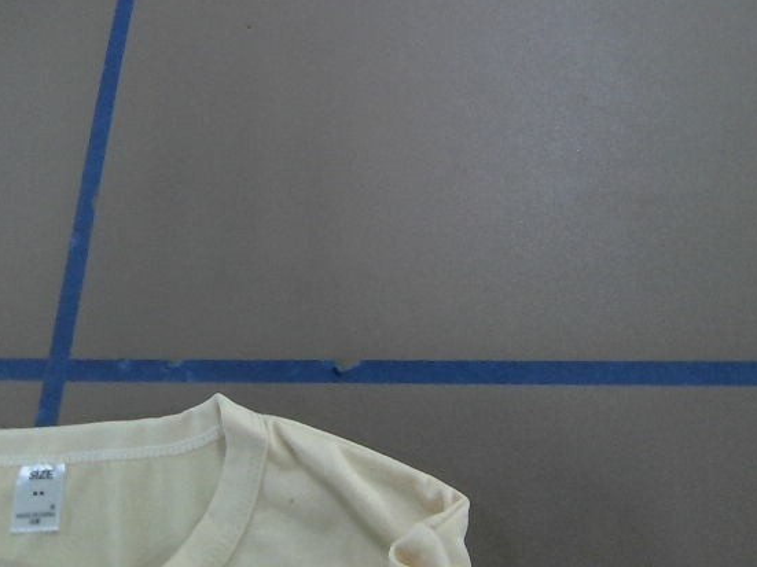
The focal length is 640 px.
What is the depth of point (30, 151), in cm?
33.1
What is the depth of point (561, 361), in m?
0.27
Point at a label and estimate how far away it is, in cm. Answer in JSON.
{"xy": [40, 481], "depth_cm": 26.3}
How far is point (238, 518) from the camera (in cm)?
25.0
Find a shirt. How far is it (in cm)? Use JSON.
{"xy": [217, 483], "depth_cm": 25.5}
